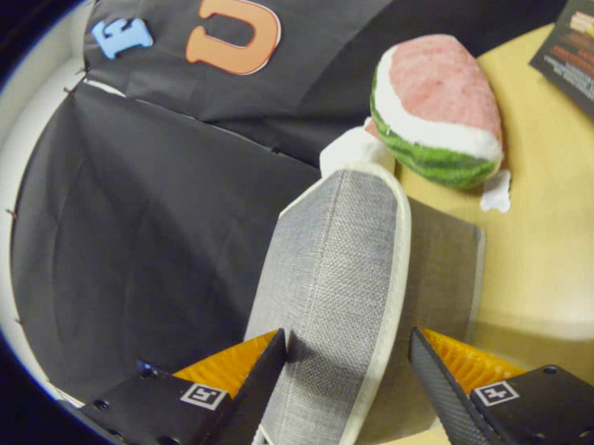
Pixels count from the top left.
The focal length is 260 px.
Taking depth into account, the spot at pixel (392,208) and the spot at pixel (315,220) are 2.1 inches apart.
The nearer to the camera, of the spot at pixel (415,148) and the spot at pixel (351,27), is the spot at pixel (415,148).
In this image, the depth of the spot at pixel (168,256) is roughly 36.3 inches.
